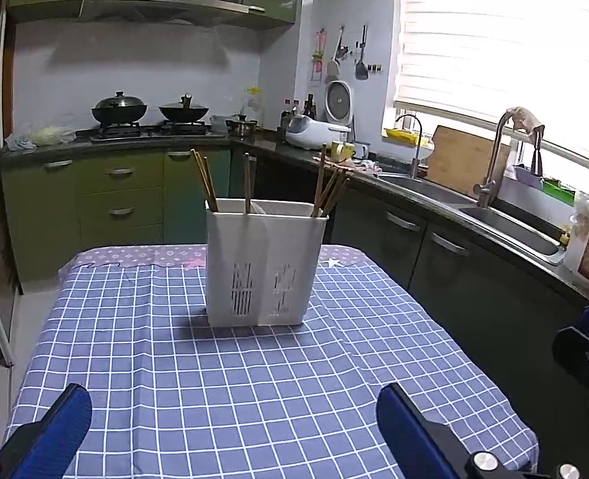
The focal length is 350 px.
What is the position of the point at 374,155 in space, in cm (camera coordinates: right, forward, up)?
(43.2, 179.6, 45.2)

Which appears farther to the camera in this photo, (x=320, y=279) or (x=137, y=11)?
(x=137, y=11)

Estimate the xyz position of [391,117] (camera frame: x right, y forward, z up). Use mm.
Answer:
(543, 1769, 667)

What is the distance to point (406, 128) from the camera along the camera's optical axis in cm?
173.4

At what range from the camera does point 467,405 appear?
1.204 feet

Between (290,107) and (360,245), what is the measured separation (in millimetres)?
1290

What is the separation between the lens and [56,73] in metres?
1.602

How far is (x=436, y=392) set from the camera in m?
0.386

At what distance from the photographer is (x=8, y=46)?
128.4 centimetres

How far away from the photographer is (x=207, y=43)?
2.134 meters

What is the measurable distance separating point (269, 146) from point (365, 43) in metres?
0.859

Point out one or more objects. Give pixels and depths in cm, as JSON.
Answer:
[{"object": "blue checked cloth", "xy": [236, 431], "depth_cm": 29.1}, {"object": "white slotted utensil holder", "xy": [264, 264], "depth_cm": 42.0}, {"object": "steel sink", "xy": [513, 227], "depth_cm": 107.4}]

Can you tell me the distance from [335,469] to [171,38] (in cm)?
247.0

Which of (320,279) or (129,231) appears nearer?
(320,279)

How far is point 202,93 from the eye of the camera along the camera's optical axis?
225.1 centimetres

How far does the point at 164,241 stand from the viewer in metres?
1.925

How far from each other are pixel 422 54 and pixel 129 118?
1.609 metres

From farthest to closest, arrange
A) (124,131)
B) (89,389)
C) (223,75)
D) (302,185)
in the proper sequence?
(223,75)
(124,131)
(302,185)
(89,389)
